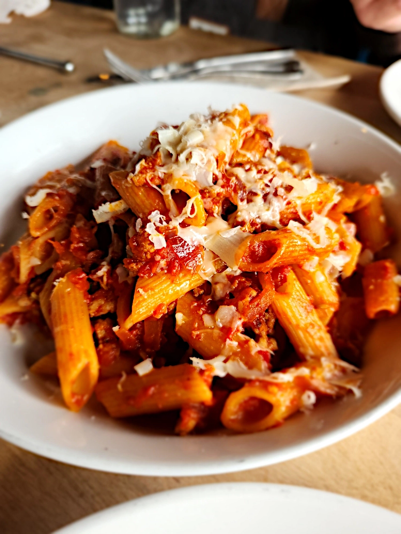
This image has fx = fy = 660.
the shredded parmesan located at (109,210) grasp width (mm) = 5
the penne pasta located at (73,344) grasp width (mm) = 13
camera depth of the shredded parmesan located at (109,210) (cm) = 23.4
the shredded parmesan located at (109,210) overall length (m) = 0.012
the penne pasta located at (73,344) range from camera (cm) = 22.5
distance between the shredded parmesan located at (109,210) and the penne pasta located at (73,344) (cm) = 4.8
